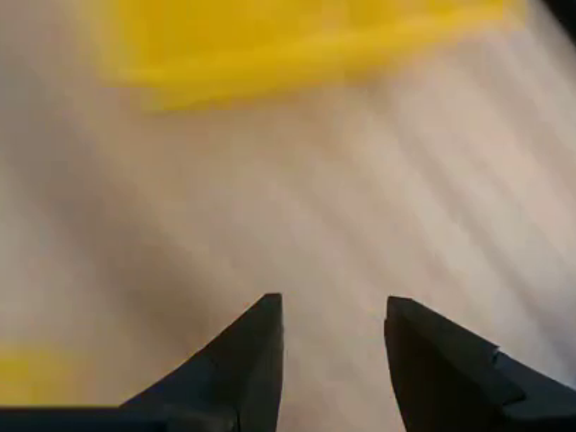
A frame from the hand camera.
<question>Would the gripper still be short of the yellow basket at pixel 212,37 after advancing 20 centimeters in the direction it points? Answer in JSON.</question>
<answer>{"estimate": false}</answer>
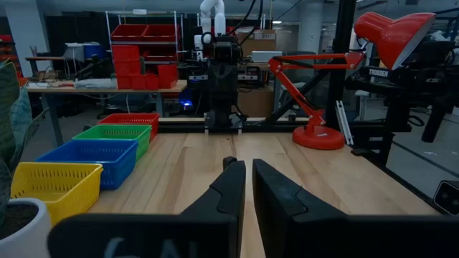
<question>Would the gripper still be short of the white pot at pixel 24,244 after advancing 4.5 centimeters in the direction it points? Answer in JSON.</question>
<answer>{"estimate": true}</answer>
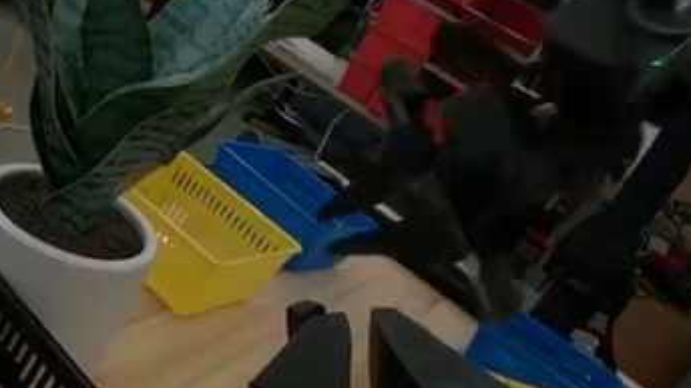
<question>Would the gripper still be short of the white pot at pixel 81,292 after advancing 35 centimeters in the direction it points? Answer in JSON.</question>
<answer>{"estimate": false}</answer>
